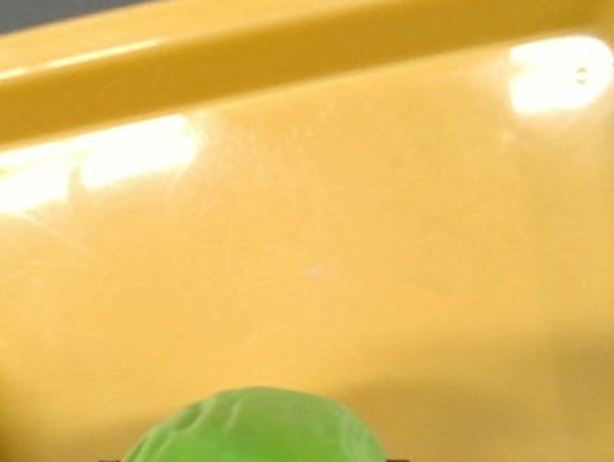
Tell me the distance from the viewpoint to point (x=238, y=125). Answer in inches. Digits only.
8.1
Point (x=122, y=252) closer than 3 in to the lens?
no
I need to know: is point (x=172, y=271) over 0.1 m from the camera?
yes
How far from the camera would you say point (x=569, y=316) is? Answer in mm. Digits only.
202
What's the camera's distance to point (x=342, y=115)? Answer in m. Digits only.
0.205
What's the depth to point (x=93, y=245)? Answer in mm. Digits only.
204
